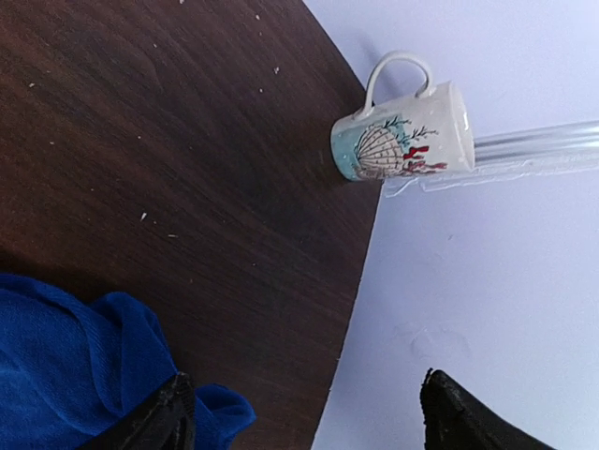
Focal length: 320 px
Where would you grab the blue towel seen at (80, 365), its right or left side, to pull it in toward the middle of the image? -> right
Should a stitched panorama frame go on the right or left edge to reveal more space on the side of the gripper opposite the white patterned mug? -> left
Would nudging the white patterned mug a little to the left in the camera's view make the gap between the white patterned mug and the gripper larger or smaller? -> smaller
